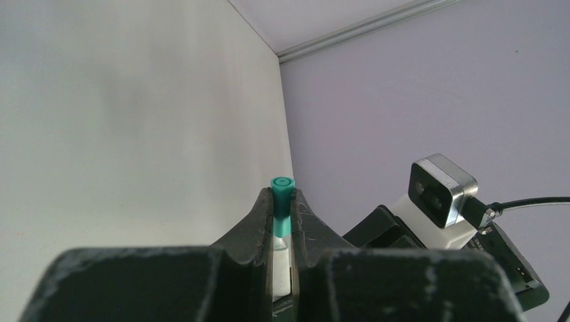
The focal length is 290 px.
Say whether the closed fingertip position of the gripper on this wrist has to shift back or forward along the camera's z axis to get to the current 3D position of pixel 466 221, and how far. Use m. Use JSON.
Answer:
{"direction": "forward", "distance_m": 0.054}

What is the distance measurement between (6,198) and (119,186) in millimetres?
92

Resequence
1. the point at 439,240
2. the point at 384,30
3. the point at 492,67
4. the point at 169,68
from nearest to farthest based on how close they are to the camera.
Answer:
the point at 439,240 → the point at 169,68 → the point at 492,67 → the point at 384,30

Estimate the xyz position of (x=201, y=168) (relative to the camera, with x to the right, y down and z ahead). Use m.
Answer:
(-0.125, 0.010, 0.425)

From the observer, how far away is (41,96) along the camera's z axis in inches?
9.75

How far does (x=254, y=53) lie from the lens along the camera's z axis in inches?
26.97

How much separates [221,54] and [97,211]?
375 millimetres

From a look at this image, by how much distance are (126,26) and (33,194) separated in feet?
0.740

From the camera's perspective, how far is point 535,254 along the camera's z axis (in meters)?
0.584

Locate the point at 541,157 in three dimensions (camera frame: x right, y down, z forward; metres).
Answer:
(0.539, -0.010, 0.604)

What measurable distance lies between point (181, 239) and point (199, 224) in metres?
0.039

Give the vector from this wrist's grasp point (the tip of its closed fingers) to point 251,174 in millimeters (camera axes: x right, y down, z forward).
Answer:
(-65, 5, 408)

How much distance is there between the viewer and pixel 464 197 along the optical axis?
19.0 cm

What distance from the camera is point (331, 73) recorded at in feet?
2.677

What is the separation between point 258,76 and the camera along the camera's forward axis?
2.227 ft

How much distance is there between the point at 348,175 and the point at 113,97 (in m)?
0.574

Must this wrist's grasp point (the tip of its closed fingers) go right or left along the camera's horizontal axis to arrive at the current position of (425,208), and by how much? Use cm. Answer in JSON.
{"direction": "right", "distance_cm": 10.6}

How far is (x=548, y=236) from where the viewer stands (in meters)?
0.583

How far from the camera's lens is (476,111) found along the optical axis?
0.663 metres

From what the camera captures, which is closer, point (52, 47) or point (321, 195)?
point (52, 47)

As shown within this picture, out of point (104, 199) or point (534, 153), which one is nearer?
point (104, 199)

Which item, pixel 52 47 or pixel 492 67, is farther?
pixel 492 67

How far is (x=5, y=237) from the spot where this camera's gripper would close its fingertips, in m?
0.214

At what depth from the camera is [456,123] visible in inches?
26.60

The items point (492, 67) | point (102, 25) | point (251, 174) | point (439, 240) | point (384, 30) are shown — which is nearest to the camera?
point (439, 240)

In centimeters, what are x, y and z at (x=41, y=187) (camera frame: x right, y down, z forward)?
(-20.1, 2.1, 23.4)

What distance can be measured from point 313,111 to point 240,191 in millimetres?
399
